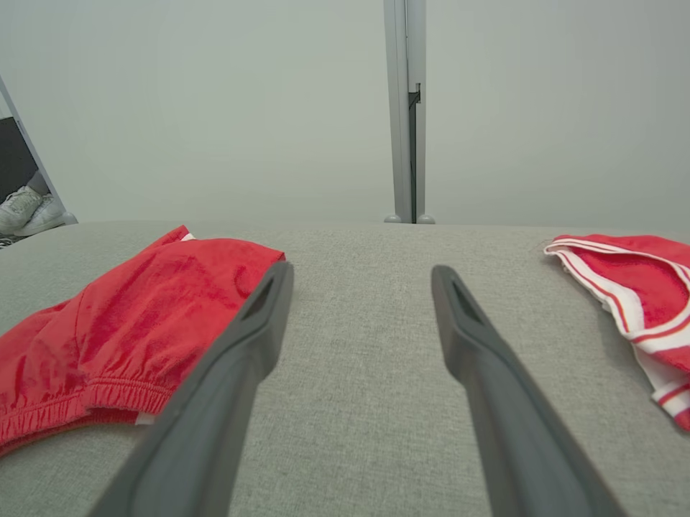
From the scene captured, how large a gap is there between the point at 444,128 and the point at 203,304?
0.55 meters

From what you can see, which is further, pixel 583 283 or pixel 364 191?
pixel 364 191

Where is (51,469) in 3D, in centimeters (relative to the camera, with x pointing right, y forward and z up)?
(-17.9, 21.4, -12.9)

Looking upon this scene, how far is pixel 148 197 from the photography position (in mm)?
923

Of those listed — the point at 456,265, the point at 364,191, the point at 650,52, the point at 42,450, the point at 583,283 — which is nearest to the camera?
the point at 42,450

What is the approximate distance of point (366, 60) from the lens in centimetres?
60.7

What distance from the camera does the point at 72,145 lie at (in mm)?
908

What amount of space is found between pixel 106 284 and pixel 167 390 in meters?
0.09

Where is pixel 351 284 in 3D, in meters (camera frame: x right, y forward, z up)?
(0.005, 0.327, -0.024)

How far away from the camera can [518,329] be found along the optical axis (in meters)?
0.25

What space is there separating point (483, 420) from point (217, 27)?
792 mm

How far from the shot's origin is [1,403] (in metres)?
0.23

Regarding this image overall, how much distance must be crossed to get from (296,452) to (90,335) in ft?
0.50

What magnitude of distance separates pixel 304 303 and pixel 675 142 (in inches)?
25.76

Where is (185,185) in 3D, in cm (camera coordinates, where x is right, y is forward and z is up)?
(-38.9, 86.8, 17.9)

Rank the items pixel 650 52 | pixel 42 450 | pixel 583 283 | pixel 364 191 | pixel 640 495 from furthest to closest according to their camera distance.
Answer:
pixel 364 191, pixel 650 52, pixel 583 283, pixel 42 450, pixel 640 495

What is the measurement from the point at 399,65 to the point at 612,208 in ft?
1.53

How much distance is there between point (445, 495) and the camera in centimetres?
17.1

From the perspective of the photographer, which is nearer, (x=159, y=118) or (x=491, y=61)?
(x=491, y=61)

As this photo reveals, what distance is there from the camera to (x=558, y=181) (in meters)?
0.61

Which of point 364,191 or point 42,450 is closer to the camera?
point 42,450

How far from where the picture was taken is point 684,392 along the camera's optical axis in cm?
18.4

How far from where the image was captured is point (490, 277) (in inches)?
12.35
